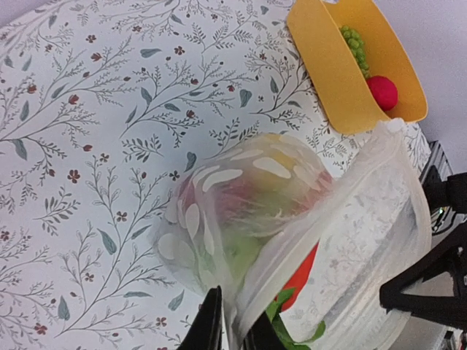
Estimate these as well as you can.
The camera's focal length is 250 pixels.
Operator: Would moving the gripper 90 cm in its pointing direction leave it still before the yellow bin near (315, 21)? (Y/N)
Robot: N.
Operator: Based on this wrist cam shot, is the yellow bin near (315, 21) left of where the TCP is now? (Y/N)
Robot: N.
